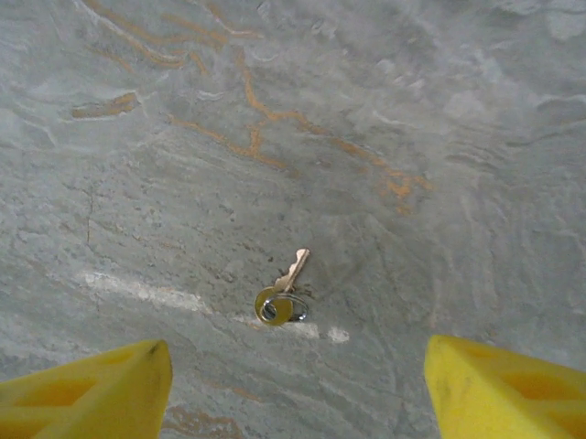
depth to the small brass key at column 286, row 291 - 13 cm
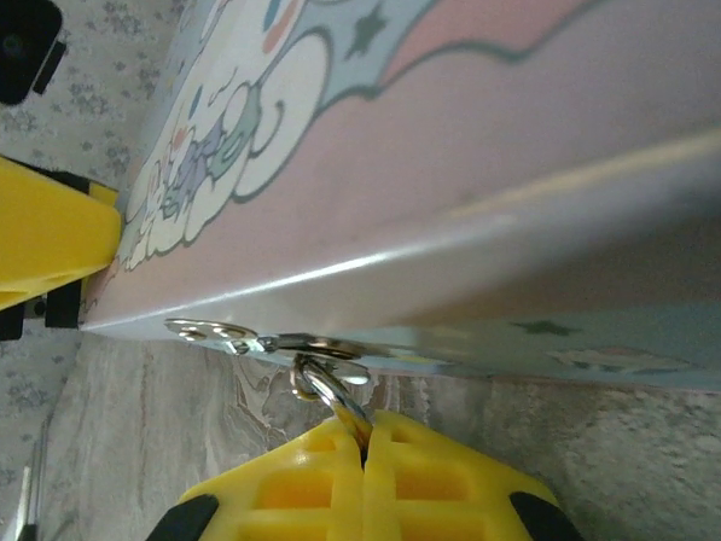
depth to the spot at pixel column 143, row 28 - 63 cm
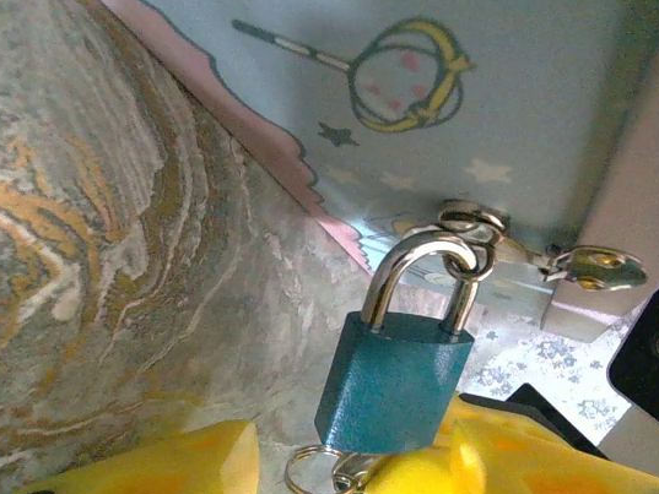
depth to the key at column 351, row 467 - 10 cm
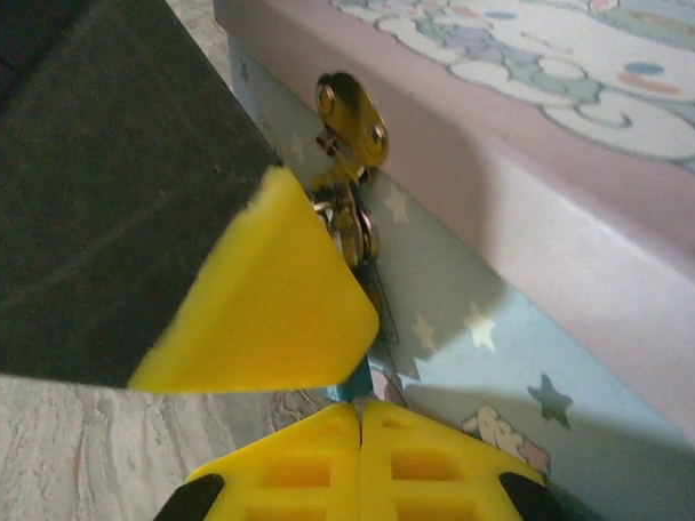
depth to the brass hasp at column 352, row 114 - 7 cm
